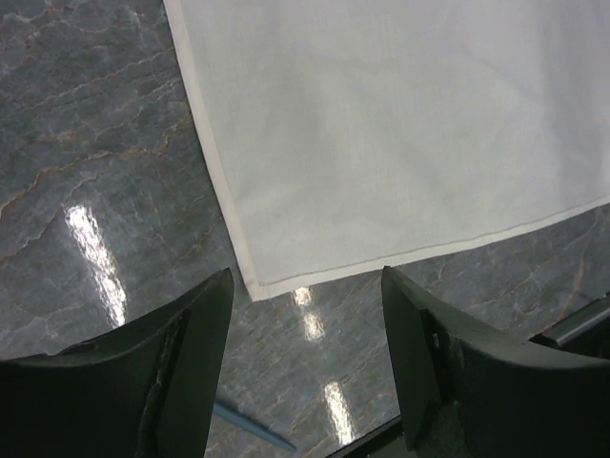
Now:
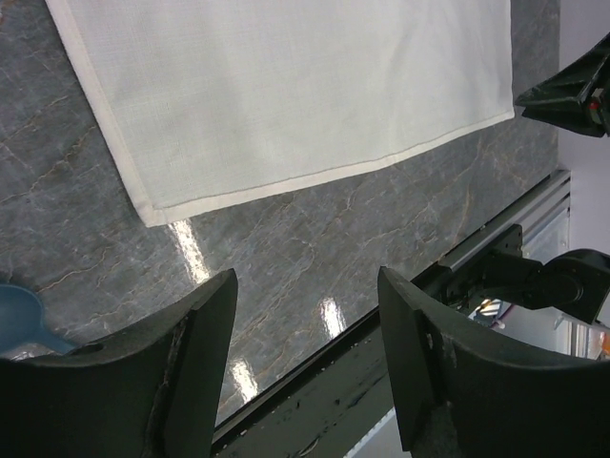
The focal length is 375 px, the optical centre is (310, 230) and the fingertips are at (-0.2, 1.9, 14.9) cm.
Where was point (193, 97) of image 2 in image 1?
[299, 191]
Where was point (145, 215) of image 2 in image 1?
[252, 291]
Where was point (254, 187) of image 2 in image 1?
[347, 265]
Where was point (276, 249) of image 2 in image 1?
[365, 317]
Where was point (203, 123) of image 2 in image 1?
[306, 212]
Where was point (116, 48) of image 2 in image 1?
[242, 156]
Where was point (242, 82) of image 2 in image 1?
[342, 175]
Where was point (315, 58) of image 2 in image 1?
[413, 149]
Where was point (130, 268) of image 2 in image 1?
[238, 330]
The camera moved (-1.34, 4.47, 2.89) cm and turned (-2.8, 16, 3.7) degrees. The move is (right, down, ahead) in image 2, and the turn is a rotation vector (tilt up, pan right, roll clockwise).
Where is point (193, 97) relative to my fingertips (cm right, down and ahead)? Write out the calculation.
Same point in image 1: (299, 191)
Lens distortion: small
Corrected for the turn = (299, 191) rotated by (2.8, -16, -3.7) degrees = (187, 174)
Parallax in y = 174 − 97 = 77 px
Pixels from centre = 174 − 230 = -56 px
Depth = (focal length × move down − pixels from centre × move ahead) ÷ parallax = (375 × 4.47 − (-56) × 2.89) ÷ 77 = (1676.25 − (-161.84)) ÷ 77 = 1838.09 ÷ 77 = 23.9 cm
Right of the camera = (x − centre x) × depth ÷ focal length = (193 − 310) × 23.9 ÷ 375 = -7.5 cm
Down from the camera = (y − centre y) × depth ÷ focal length = (97 − 230) × 23.9 ÷ 375 = -8.5 cm
Offset = (right, down, depth) − fingertips = (-7.5, -8.5, 23.9) − (-0.2, 1.9, 14.9) = (-7.3, -10.4, 9.0) cm
Between the fingers? no
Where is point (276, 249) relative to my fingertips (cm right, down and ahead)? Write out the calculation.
Same point in image 1: (365, 317)
Lens distortion: small
Corrected for the turn = (365, 317) rotated by (2.8, -16, -3.7) degrees = (264, 297)
Parallax in y = 297 − 249 = 48 px
Pixels from centre = 297 − 230 = 67 px
Depth = (focal length × move down − pixels from centre × move ahead) ÷ parallax = (375 × 4.47 − 67 × 2.89) ÷ 48 = (1676.25 − 193.63) ÷ 48 = 1482.62 ÷ 48 = 30.9 cm
Right of the camera = (x − centre x) × depth ÷ focal length = (276 − 310) × 30.9 ÷ 375 = -2.8 cm
Down from the camera = (y − centre y) × depth ÷ focal length = (249 − 230) × 30.9 ÷ 375 = 1.6 cm
Offset = (right, down, depth) − fingertips = (-2.8, 1.6, 30.9) − (-0.2, 1.9, 14.9) = (-2.6, -0.3, 16.0) cm
Between the fingers? no
